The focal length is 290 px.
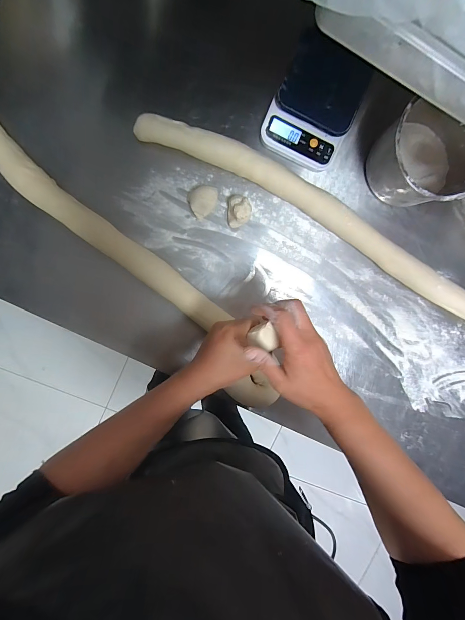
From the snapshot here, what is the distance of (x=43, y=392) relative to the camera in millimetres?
1613

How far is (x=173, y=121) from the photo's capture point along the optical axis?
1.478 feet

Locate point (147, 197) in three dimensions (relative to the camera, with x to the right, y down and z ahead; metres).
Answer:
(-0.143, -0.190, 0.488)

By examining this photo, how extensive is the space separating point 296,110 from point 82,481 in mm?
593

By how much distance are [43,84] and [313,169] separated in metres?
0.457

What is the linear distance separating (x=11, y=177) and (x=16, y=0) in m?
0.272

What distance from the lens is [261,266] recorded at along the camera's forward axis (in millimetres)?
519

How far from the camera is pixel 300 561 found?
0.242 meters

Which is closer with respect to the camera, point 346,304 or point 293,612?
point 293,612

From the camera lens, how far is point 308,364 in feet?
1.078

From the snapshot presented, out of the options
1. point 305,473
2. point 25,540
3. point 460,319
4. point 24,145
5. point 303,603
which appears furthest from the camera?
point 305,473

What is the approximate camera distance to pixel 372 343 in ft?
1.823

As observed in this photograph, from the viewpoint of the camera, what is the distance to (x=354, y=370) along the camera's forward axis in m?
0.560

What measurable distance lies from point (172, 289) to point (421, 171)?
0.486 meters

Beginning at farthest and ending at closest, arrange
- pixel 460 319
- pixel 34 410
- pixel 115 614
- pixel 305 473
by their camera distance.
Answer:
pixel 34 410 > pixel 305 473 > pixel 460 319 > pixel 115 614

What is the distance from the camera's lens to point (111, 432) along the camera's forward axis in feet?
1.107

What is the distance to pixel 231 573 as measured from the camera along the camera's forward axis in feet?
0.669

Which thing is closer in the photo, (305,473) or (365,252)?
(365,252)

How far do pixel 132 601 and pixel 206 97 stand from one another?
0.614 m

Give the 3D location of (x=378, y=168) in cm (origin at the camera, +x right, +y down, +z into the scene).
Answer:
(23.8, -23.2, 47.4)

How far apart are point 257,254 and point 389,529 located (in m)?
0.416

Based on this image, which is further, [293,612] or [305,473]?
[305,473]

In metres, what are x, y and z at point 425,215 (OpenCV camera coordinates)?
(0.358, -0.176, 0.537)
